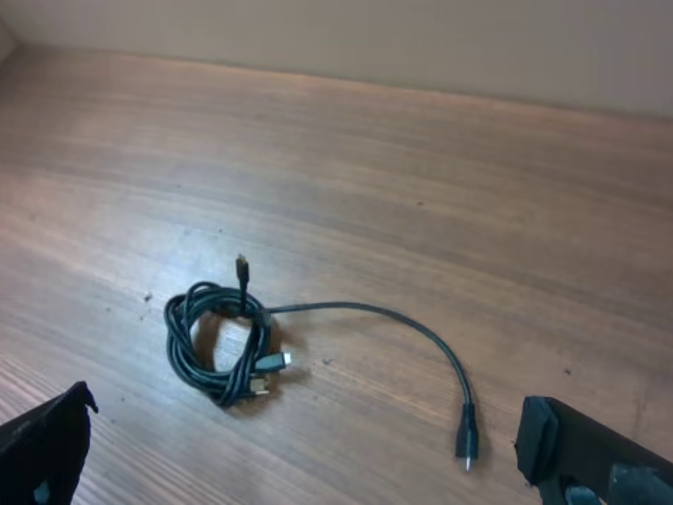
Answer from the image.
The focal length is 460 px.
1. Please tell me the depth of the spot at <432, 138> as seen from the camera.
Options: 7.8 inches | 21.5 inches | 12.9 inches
21.5 inches
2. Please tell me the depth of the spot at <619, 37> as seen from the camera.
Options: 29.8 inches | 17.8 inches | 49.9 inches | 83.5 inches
17.8 inches
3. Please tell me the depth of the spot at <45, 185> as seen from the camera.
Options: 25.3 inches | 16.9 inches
25.3 inches
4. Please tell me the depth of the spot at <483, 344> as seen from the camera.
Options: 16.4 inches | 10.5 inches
16.4 inches
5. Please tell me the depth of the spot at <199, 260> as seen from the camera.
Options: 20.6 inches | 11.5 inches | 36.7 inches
20.6 inches
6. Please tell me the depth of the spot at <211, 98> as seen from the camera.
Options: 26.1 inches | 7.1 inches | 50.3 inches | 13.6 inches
26.1 inches
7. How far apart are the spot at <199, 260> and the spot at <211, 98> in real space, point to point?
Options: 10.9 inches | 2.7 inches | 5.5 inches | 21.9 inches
10.9 inches
